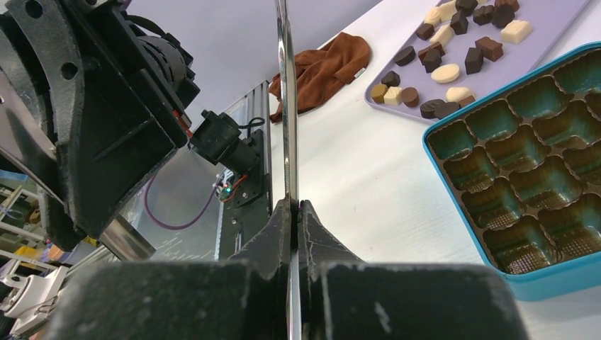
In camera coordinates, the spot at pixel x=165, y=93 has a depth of 18.7 centimetres.
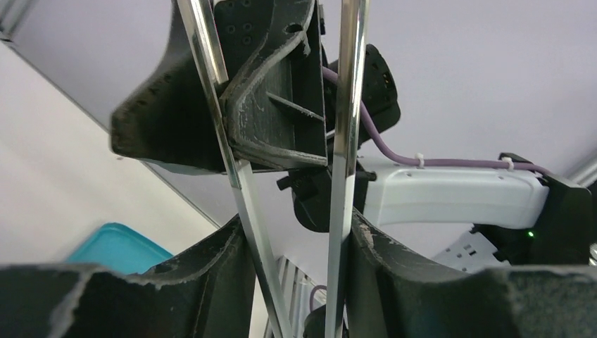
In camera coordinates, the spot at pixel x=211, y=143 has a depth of 14.7 centimetres.
